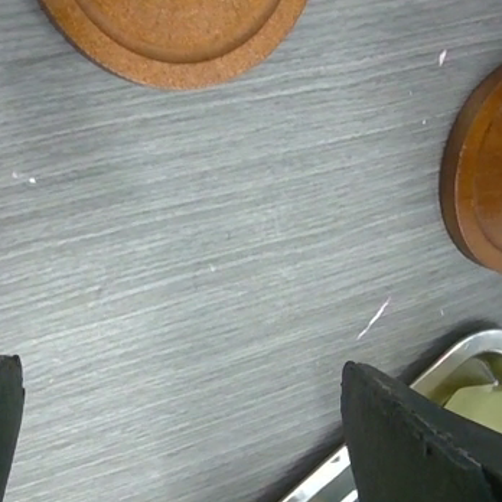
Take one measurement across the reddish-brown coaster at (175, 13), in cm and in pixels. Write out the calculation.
True size ≈ 9.0 cm
Edge pixels: (52, 17), (296, 17)
Size in pixels = 296 − 52 = 244 px
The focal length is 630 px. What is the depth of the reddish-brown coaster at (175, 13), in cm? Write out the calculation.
Depth = focal length × true size / size in pixels = 630 × 9.0 / 244 = 23.2 cm
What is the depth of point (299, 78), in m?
0.254
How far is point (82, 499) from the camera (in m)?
0.285
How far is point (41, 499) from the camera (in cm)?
27.7
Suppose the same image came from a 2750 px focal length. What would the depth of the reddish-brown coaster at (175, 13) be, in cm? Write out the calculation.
Depth = focal length × true size / size in pixels = 2750 × 9.0 / 244 = 101.4 cm
